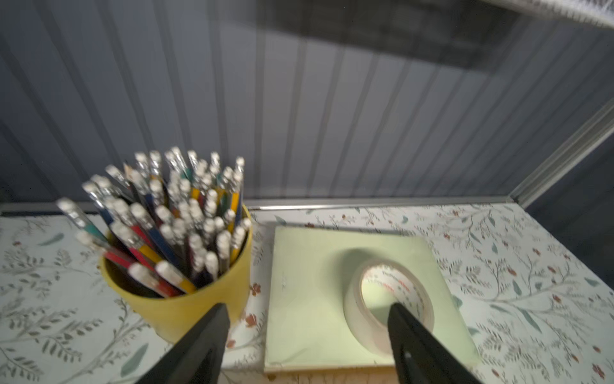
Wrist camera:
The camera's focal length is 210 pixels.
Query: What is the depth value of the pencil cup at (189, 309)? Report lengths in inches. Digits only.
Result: 6.5
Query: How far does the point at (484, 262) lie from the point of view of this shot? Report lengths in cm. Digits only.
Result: 43.1
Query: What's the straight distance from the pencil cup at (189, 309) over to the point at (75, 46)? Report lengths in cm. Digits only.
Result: 31.5
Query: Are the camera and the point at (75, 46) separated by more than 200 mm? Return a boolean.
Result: True
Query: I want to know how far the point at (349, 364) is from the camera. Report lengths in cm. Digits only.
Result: 24.3
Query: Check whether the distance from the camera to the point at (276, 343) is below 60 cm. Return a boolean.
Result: True
